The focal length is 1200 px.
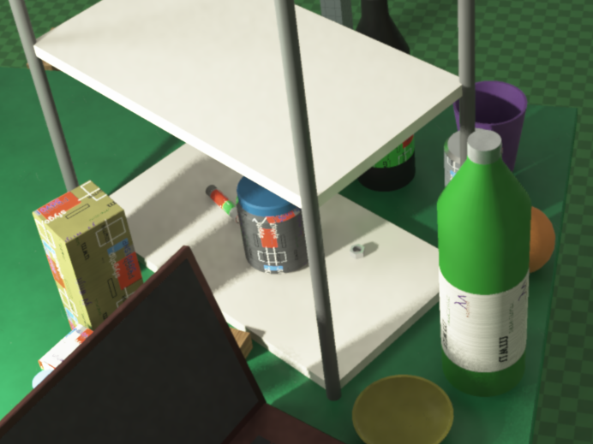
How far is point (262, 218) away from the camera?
1.34 meters

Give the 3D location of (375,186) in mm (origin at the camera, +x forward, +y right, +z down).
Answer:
(1508, 100, -45)

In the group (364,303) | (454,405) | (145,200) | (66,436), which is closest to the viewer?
(66,436)

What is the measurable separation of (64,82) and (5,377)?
0.56m

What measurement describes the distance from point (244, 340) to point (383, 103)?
0.31m

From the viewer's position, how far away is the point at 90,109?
1.71 m

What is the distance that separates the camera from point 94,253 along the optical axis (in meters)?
1.24

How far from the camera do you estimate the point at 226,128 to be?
1.19 meters

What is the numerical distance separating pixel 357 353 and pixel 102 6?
494mm

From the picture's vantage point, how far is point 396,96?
1197mm

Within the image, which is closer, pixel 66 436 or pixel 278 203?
pixel 66 436

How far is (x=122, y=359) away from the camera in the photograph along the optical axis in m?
1.12

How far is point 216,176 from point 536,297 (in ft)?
1.45

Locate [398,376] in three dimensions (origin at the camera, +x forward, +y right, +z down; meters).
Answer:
(1.257, 0.106, 0.162)

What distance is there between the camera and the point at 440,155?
155.2 cm

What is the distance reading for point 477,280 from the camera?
1143mm

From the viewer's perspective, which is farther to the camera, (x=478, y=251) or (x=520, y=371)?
(x=520, y=371)

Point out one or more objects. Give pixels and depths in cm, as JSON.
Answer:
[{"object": "box", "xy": [89, 253], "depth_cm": 123.6}, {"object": "jar", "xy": [270, 229], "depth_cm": 134.6}, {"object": "nut", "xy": [356, 249], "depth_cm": 141.6}, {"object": "marker", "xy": [223, 202], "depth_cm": 148.5}]
